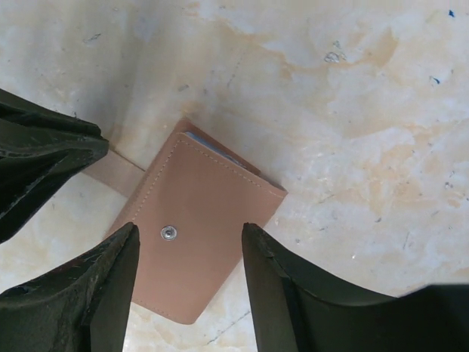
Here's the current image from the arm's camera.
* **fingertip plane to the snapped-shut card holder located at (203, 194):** 3 centimetres
